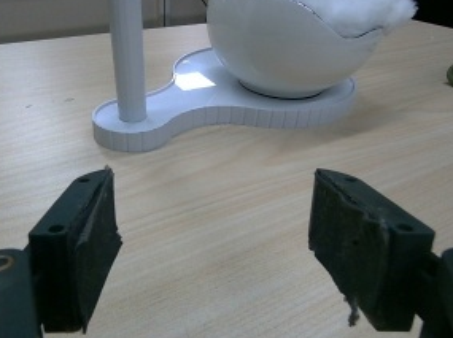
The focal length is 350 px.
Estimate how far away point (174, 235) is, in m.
0.168
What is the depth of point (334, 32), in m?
0.218
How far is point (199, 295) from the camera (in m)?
0.140
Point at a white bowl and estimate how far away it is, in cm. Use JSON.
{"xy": [280, 49], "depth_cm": 23.0}
